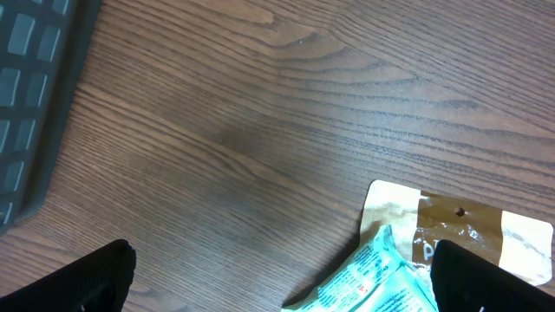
In my own camera frame, to point at the teal packet located at 375,284 I have to go down.
The lateral correction needed for the beige packet located at 506,237 is to the right.
The sideways correction needed to align the end effector with the teal packet located at 375,284 is 7.8cm to the right.
